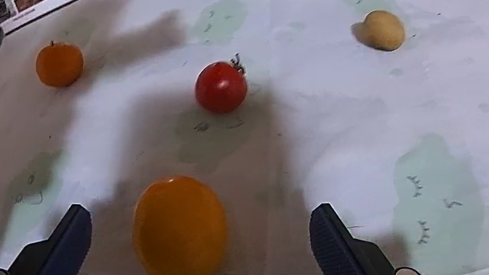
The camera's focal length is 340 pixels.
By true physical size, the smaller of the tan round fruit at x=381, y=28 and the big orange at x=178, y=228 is the tan round fruit.
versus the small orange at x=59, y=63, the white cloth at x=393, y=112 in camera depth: closer
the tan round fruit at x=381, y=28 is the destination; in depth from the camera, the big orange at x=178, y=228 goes farther
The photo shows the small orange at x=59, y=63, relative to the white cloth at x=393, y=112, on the left.
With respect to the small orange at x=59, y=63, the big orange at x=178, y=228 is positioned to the right in the frame.
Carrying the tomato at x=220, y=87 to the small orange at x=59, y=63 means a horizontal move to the left in the frame.
